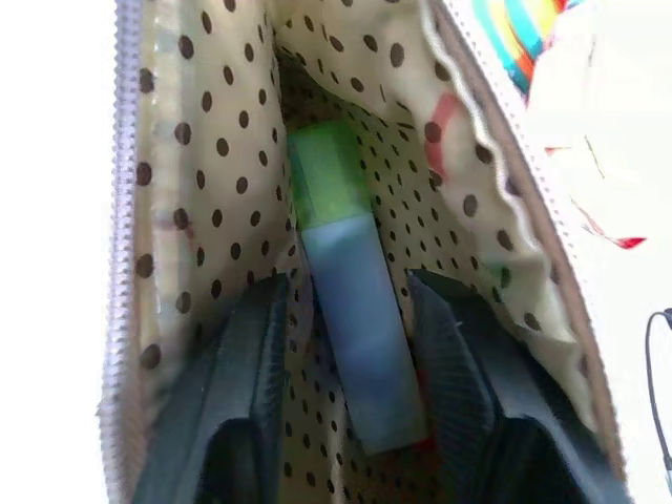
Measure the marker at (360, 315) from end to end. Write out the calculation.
Real size ≈ 9.7 cm
Edges: (312, 126), (395, 449)
Apparent size = sqrt((395 - 312)^2 + (449 - 126)^2) = 333 px
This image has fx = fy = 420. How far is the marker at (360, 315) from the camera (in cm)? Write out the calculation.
Depth = focal length * real size / apparent size = 420 * 9.7 / 333 = 12.2 cm
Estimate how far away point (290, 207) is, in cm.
12.0
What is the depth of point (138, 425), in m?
0.060
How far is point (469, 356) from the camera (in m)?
0.067
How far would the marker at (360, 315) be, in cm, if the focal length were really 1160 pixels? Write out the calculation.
Depth = focal length * real size / apparent size = 1160 * 9.7 / 333 = 33.8 cm
